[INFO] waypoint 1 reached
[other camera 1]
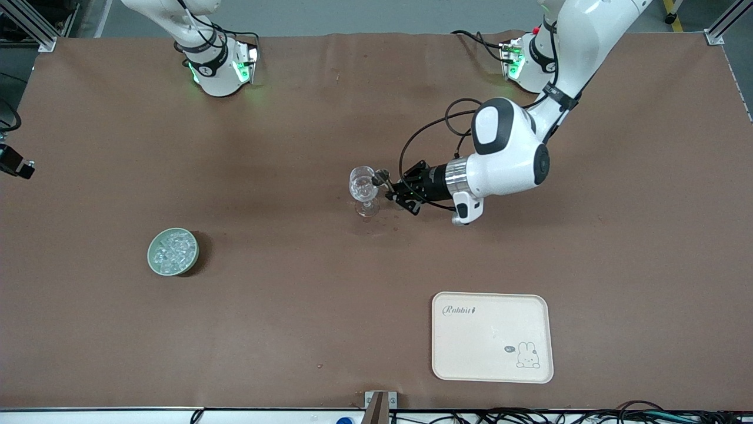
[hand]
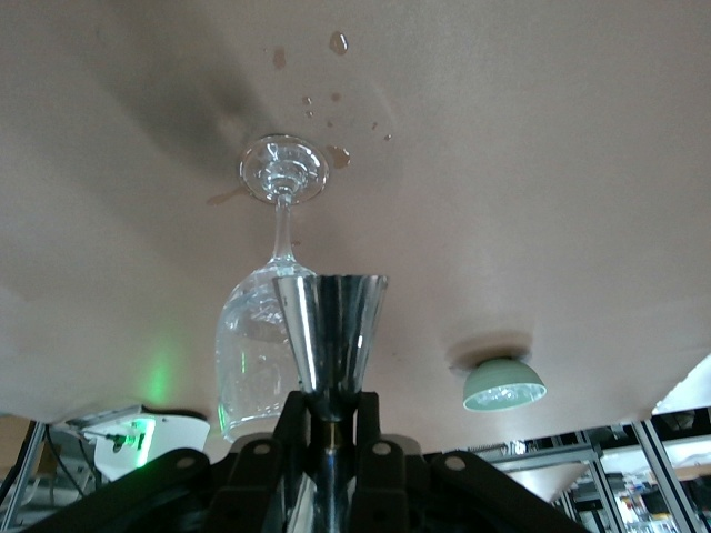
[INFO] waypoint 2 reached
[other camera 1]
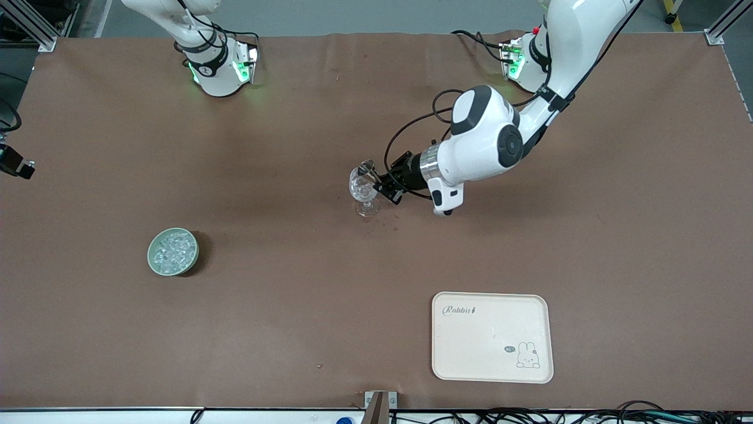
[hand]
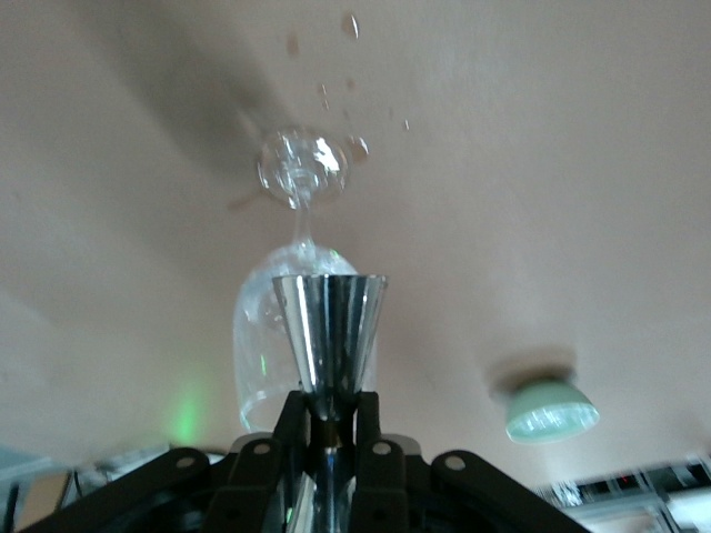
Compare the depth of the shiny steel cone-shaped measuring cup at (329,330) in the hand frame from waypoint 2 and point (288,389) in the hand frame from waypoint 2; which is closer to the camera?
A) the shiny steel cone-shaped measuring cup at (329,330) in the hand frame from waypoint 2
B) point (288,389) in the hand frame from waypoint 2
A
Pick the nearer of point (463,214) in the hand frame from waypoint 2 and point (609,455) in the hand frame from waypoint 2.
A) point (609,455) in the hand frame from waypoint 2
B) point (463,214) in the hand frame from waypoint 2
B
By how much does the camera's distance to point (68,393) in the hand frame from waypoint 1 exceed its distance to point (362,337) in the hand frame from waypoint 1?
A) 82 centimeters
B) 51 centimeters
B
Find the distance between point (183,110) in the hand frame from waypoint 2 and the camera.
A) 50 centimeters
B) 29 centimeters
B
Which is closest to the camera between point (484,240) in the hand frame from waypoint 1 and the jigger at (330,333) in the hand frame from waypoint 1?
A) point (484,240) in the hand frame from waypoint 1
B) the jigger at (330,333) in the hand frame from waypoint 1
B
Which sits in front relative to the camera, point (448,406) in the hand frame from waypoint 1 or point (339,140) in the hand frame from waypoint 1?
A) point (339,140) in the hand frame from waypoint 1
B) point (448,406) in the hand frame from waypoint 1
A
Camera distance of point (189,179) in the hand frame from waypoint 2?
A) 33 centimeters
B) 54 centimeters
A
